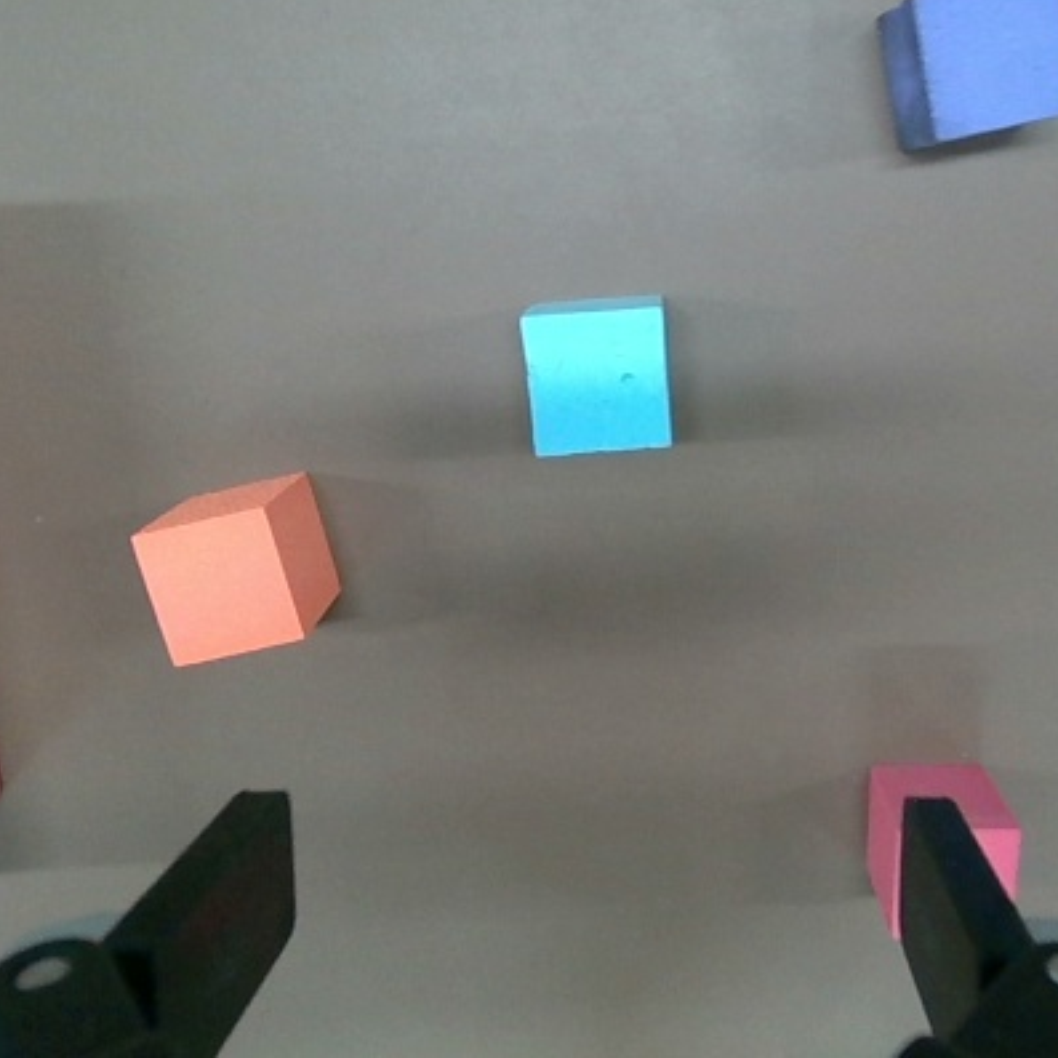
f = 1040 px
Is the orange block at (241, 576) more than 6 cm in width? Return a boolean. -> true
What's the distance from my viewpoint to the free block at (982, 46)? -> around 40.2 cm
